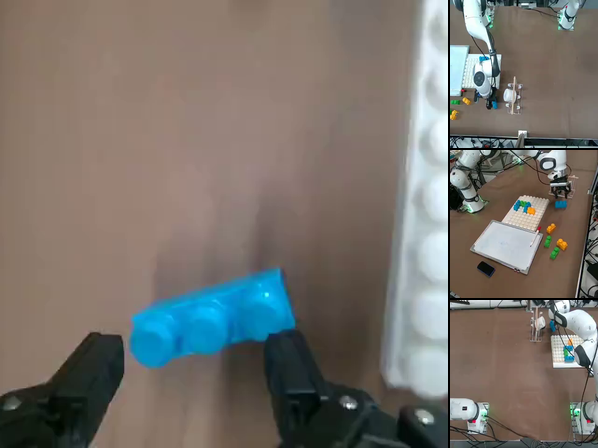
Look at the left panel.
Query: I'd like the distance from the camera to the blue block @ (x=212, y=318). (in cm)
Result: 19.5 centimetres
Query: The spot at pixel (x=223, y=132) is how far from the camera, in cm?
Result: 24.9 centimetres
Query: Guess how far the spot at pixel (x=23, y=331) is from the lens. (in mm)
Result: 275 millimetres
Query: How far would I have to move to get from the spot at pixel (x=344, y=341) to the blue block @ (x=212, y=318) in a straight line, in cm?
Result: 9.9 centimetres
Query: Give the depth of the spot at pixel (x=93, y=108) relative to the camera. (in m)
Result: 0.264 metres
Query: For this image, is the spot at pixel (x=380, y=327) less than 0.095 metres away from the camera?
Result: no
